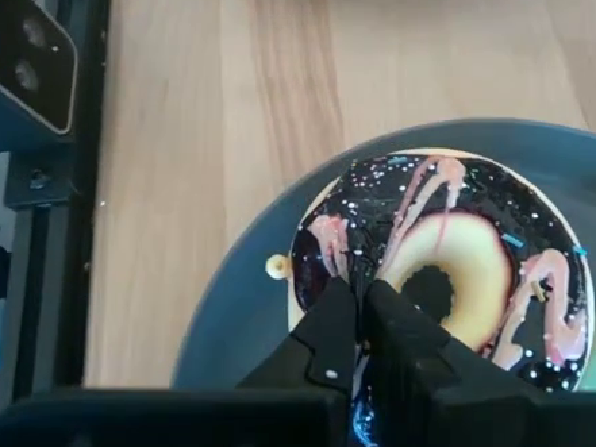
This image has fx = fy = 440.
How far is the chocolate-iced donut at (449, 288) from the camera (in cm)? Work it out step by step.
Actual size: about 7.3 cm
Opposite edges: (301, 221), (591, 292)
Apparent size = sqrt((591 - 301)^2 + (292 - 221)^2) = 299 px
Depth = focal length * actual size / apparent size = 440 * 7.3 / 299 = 10.7 cm
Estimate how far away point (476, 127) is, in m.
0.139
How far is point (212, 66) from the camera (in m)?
0.178
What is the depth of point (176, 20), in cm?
18.6
